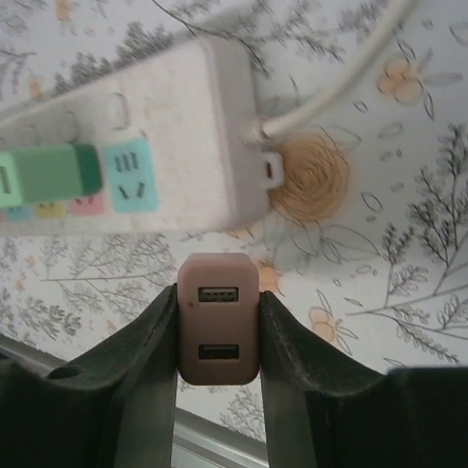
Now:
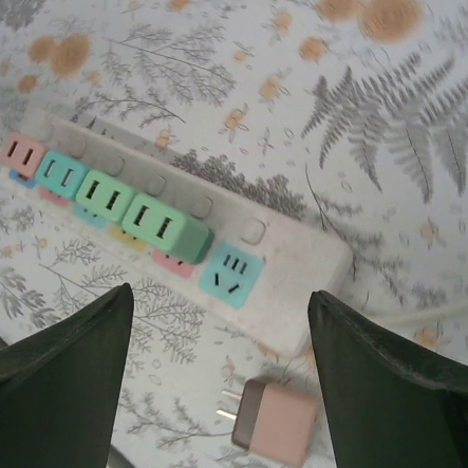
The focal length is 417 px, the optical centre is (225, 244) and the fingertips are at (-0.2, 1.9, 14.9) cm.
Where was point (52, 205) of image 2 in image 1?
out of view
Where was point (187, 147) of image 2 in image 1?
[52, 76]
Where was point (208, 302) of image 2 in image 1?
[132, 223]
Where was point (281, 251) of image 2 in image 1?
[150, 110]
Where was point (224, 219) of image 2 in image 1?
[90, 121]
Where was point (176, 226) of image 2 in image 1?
[10, 170]
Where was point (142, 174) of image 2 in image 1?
[18, 138]
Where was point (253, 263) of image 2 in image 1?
[138, 147]
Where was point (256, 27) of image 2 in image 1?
out of view
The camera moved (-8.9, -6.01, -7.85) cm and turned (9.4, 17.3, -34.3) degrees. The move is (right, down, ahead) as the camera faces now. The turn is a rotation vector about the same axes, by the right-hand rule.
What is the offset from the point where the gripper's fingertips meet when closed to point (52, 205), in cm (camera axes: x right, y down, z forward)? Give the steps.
In image 1: out of view, so can't triangulate
Depth by eye ≈ 33.4 cm
Right of the camera = (x − centre x) × depth ÷ focal length = (52 − 225) × 33.4 ÷ 417 = -13.9 cm
Down from the camera = (y − centre y) × depth ÷ focal length = (205 − 244) × 33.4 ÷ 417 = -3.1 cm
Offset = (right, down, depth) − fingertips = (-13.9, -3.1, 33.4) − (-0.2, 1.9, 14.9) = (-13.7, -5.0, 18.5) cm
Between the fingers? no
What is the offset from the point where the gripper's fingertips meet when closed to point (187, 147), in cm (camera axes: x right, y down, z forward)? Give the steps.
In image 1: (52, 76)
Lens distortion: small
With the camera's turn undone = (52, 76) rotated by (-9.4, -17.3, 34.3) degrees = (31, 22)
Shift in x = 31 − 187 = -156 px
Pixels from centre = 31 − 225 = -194 px
Depth = (focal length × move right − pixels from centre × move ahead) ÷ shift = (417 × (-8.9) − (-194) × (-7.85)) ÷ (-156) = (-3711.3 − 1522.9) ÷ (-156) = -5234.2 ÷ (-156) = 33.6 cm
Right of the camera = (x − centre x) × depth ÷ focal length = (187 − 225) × 33.6 ÷ 417 = -3.1 cm
Down from the camera = (y − centre y) × depth ÷ focal length = (147 − 244) × 33.6 ÷ 417 = -7.8 cm
Offset = (right, down, depth) − fingertips = (-3.1, -7.8, 33.6) − (-0.2, 1.9, 14.9) = (-2.9, -9.7, 18.7) cm
Between the fingers? no
